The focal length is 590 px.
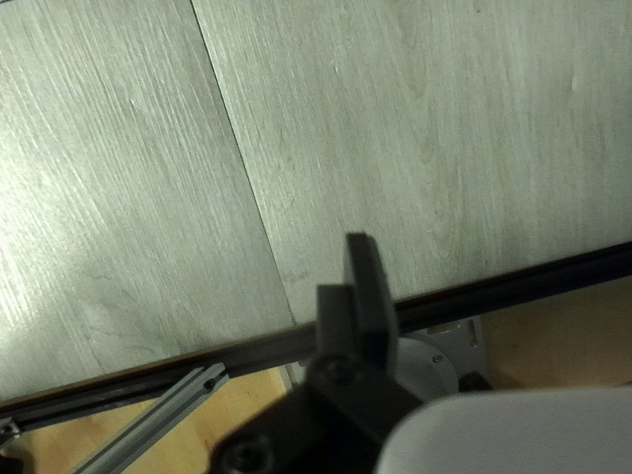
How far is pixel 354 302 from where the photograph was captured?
4.95 inches

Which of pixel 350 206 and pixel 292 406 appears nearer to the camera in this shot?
pixel 292 406

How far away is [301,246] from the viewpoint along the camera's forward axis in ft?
1.607

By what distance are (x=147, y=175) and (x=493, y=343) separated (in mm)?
337

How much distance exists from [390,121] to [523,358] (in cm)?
26.6

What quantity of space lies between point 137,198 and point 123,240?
0.038 metres

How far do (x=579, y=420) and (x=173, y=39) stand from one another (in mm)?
393

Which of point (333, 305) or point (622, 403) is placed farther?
point (333, 305)

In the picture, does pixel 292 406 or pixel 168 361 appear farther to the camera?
pixel 168 361

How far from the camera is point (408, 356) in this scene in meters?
0.509

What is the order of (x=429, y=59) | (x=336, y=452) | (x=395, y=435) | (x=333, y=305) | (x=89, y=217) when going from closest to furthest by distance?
(x=395, y=435) → (x=336, y=452) → (x=333, y=305) → (x=429, y=59) → (x=89, y=217)

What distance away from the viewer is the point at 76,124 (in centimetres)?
43.2

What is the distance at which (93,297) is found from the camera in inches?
19.42

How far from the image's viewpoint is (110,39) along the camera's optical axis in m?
0.410

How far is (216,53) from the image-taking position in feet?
1.376

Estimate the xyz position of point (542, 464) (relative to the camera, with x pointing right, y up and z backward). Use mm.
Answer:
(28, -28, -74)

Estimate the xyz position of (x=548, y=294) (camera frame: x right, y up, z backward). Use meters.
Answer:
(0.194, -0.048, -0.507)

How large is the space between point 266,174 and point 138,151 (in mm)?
96

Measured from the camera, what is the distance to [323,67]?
0.430 meters

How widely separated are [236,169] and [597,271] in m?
0.309

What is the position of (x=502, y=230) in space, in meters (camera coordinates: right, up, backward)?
(0.154, 0.005, -0.499)

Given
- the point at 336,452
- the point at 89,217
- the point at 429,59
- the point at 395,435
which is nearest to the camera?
the point at 395,435

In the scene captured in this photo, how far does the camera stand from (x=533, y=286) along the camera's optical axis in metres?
0.506
